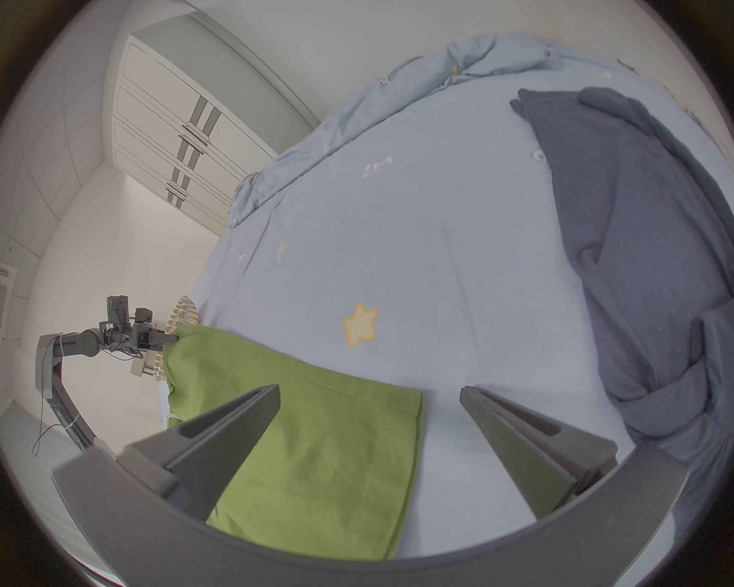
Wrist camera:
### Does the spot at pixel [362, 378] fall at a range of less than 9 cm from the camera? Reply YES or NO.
NO

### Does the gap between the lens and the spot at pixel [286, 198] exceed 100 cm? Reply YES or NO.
NO

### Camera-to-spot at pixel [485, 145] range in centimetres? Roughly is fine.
Roughly 16 cm from the viewpoint.

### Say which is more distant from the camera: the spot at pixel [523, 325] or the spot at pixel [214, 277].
The spot at pixel [214, 277] is farther.

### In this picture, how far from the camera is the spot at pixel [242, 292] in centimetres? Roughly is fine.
Its depth is about 34 cm.

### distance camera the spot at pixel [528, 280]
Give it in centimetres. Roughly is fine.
That's 10 cm.

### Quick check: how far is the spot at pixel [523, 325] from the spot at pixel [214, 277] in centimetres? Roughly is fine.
Approximately 82 cm.

